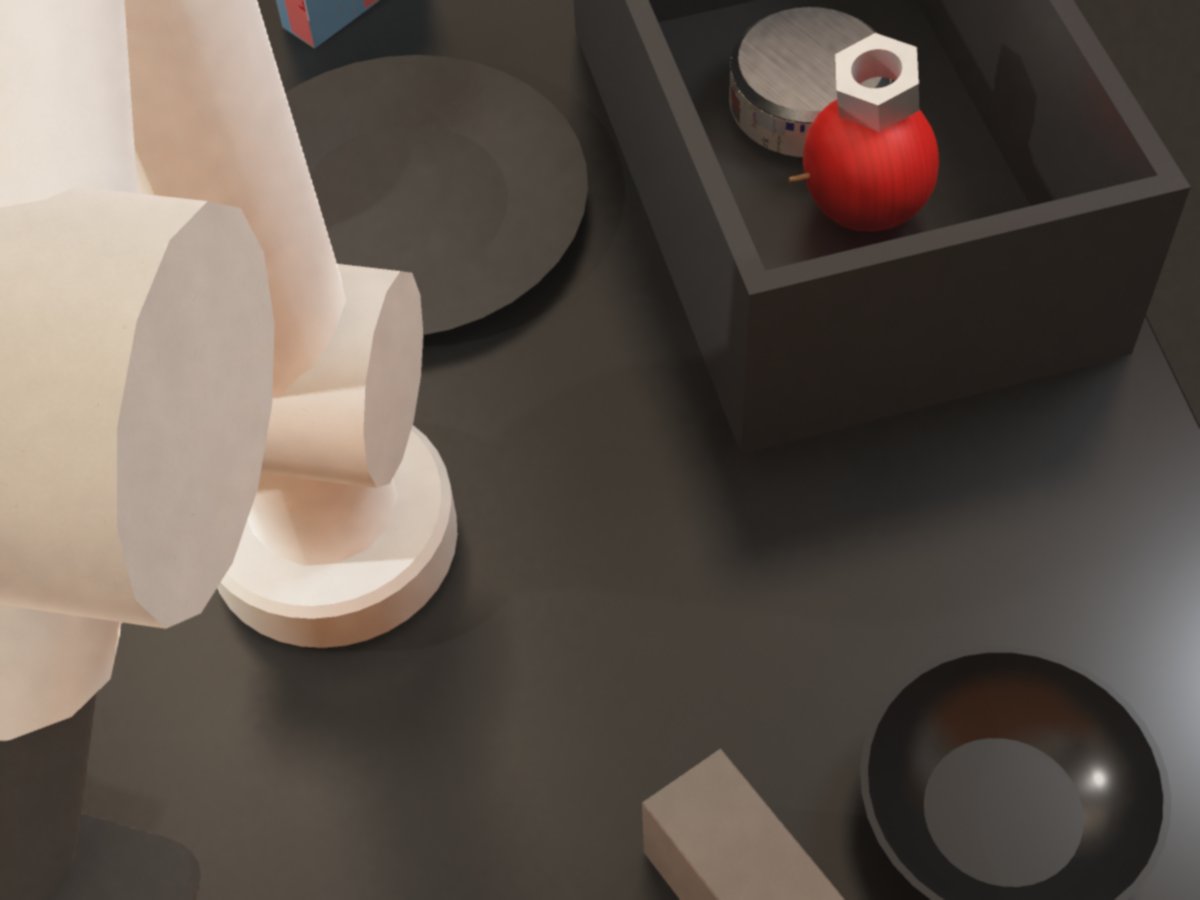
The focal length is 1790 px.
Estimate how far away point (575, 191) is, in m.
0.92
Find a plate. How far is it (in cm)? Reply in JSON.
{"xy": [442, 178], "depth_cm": 94.5}
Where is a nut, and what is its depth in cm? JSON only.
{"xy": [872, 64], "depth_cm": 86.7}
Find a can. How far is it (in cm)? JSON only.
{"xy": [790, 74], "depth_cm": 93.1}
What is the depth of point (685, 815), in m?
0.69
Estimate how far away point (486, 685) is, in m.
0.78
